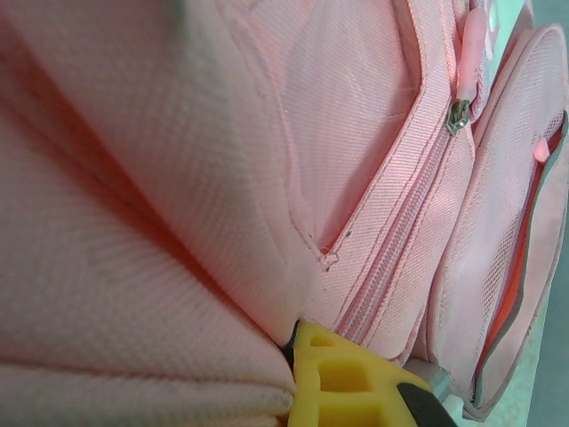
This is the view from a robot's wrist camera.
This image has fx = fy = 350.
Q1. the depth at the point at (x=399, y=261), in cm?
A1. 12.2 centimetres, roughly.

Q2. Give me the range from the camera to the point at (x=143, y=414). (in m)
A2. The camera is 0.048 metres from the point at (x=143, y=414).

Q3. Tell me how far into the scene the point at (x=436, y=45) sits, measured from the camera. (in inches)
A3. Roughly 5.0 inches from the viewpoint.

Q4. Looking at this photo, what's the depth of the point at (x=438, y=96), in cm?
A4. Somewhere near 13.0 centimetres.

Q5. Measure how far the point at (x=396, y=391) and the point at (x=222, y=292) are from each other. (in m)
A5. They're about 0.036 metres apart.

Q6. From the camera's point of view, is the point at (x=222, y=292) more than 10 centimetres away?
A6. No

